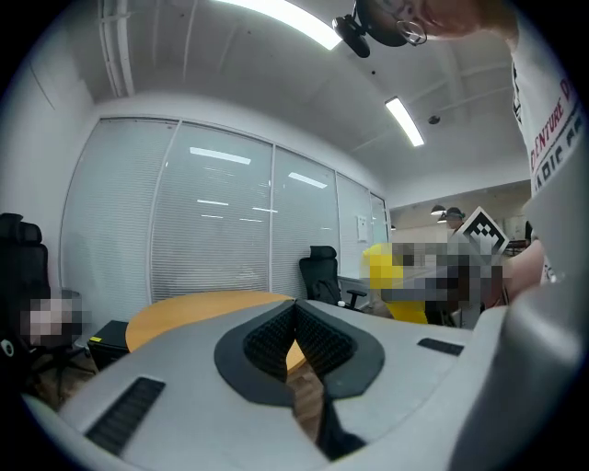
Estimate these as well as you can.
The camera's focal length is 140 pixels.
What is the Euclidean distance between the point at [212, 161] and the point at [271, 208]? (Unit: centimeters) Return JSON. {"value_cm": 73.5}
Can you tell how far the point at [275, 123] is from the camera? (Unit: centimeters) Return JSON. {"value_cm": 152.7}
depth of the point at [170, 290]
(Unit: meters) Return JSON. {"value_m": 0.845}
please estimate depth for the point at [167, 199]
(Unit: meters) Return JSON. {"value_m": 0.886}
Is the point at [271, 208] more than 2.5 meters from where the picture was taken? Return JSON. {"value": false}
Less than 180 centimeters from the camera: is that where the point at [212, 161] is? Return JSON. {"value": true}
